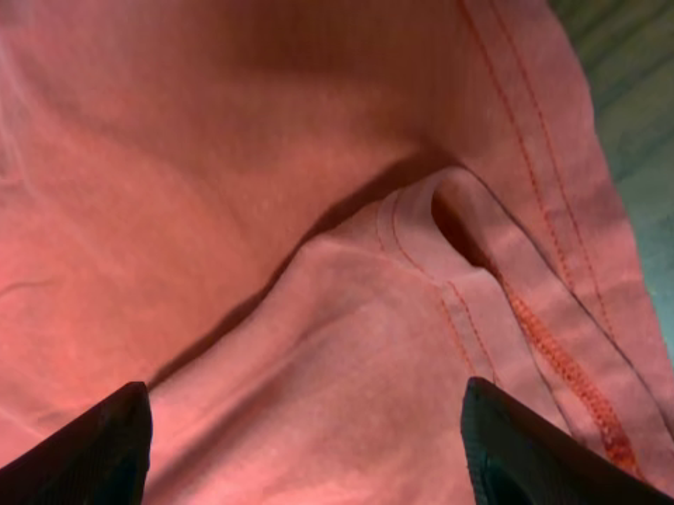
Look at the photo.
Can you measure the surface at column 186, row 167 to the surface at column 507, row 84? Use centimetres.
10 cm
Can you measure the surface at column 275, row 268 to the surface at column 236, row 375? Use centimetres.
5 cm
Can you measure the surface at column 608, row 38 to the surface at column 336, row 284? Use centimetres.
10 cm
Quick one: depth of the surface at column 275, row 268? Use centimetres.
16 cm
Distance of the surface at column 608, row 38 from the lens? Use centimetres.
11 cm
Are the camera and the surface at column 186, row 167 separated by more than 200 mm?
no
